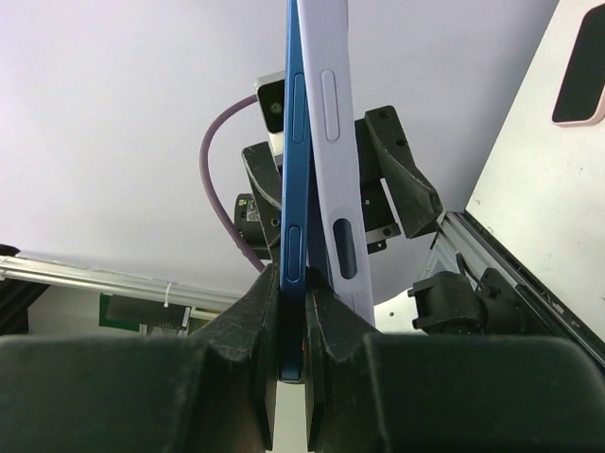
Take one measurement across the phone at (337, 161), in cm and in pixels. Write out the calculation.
Real size ≈ 1.2 cm
Endpoints: (315, 164), (357, 160)
Size in the image = √((357 − 315)² + (164 − 160)²) = 42 px
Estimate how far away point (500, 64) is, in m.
0.630
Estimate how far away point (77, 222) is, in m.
0.726
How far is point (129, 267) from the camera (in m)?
0.777
